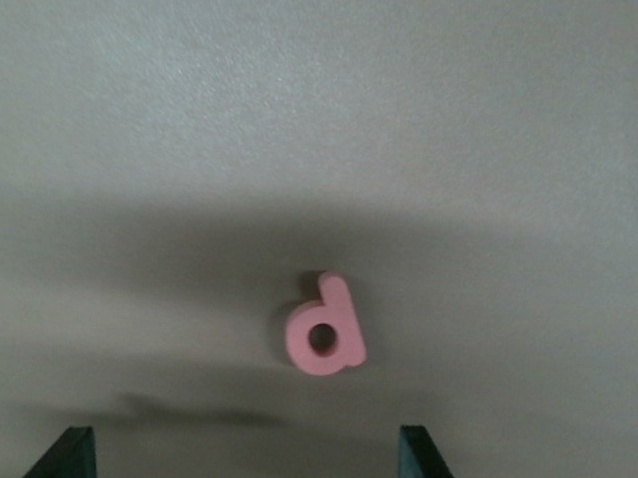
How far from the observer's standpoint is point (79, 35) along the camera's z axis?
15.8cm

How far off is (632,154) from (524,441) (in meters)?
0.112

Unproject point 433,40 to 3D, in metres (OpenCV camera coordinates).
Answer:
(0.038, -0.066, 0.173)

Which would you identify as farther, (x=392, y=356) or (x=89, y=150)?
(x=392, y=356)

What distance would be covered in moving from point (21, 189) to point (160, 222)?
0.047 metres

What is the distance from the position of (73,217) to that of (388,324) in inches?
4.53

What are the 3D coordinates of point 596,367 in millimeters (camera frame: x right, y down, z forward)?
(103, 48, 198)

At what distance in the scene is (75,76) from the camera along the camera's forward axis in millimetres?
160

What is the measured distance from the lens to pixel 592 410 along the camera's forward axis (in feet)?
0.659

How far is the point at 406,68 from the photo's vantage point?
0.173 meters

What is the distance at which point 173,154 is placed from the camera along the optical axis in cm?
16.8

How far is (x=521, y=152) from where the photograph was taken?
0.599ft

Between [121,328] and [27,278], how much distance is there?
36mm

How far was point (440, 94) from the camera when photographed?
0.578 feet

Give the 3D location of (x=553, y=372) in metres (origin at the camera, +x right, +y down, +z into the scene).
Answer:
(0.087, 0.050, 0.197)

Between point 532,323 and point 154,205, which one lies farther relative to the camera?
point 532,323

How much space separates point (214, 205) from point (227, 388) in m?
0.066

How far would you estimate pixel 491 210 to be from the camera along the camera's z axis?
18.4cm

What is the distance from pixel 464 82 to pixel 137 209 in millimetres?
118

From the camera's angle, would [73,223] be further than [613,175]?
No

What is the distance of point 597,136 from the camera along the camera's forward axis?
185mm
